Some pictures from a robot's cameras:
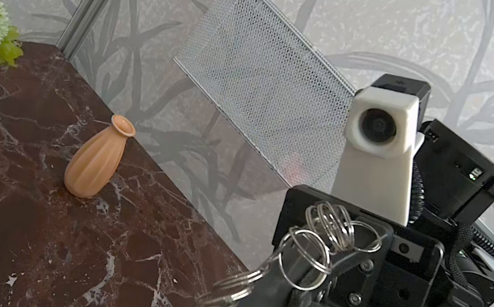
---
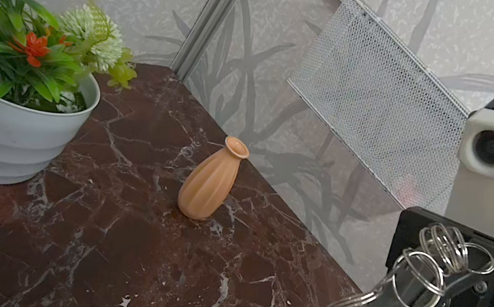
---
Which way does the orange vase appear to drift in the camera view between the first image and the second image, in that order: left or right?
right
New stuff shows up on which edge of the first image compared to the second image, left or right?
right
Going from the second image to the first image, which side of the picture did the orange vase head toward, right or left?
left
